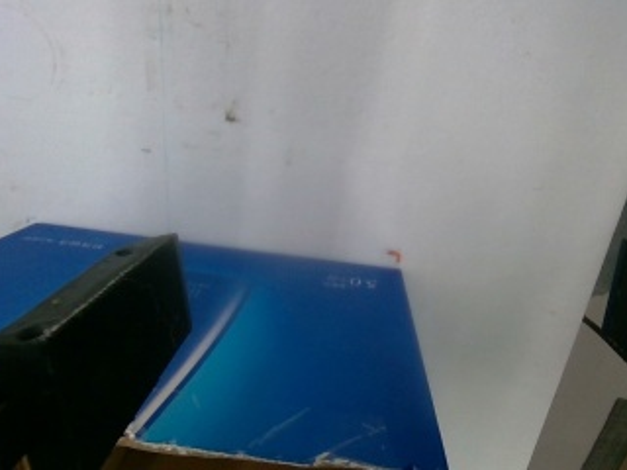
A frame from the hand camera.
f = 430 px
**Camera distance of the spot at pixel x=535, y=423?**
approximately 32.7cm

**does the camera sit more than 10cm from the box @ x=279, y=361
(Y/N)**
Y

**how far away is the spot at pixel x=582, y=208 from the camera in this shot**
approximately 26.2cm

